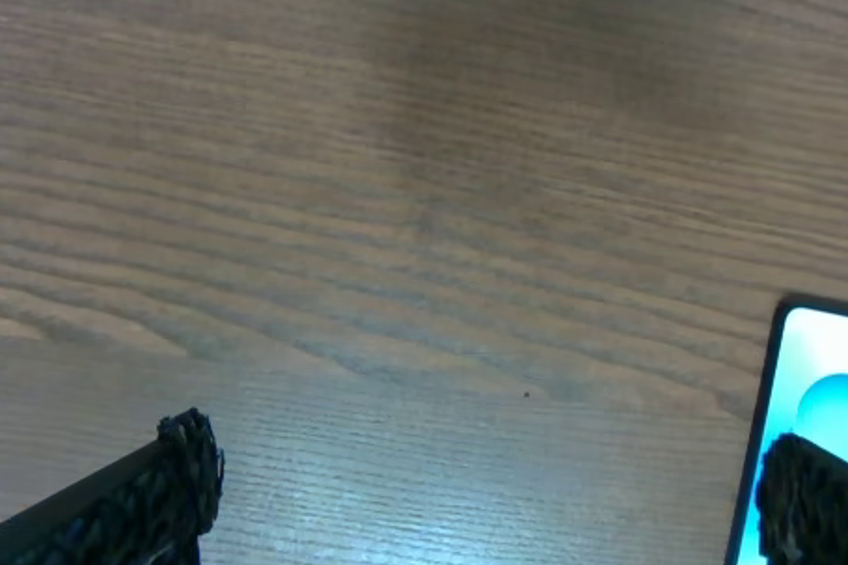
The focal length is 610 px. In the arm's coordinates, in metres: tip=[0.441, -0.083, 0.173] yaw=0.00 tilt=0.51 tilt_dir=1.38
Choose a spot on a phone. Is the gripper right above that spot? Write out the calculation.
Phone: at (843, 386)
Going straight down, the gripper lands at: (445, 351)
Offset right in the picture ≈ 0.183 m
Offset up in the picture ≈ -0.017 m
Picture right, in the arm's axes = (cos(yaw), sin(yaw)) = (cos(0.00), sin(0.00)) = (1.000, 0.000)
Picture up, in the arm's axes = (-sin(yaw), cos(yaw)) = (0.000, 1.000)
Move = offset right × picture right + offset up × picture up = 0.183 × (1.000, 0.000) + (-0.017) × (0.000, 1.000) = (0.183, -0.017) m
Goal = tip + move = (0.441, -0.083) + (0.183, -0.017) = (0.624, -0.100) m
Length of the move = √(0.183² + (-0.017)²) = 0.184 m
Lined up (within 0.02 m)? 0.184 ≥ 0.02, so no
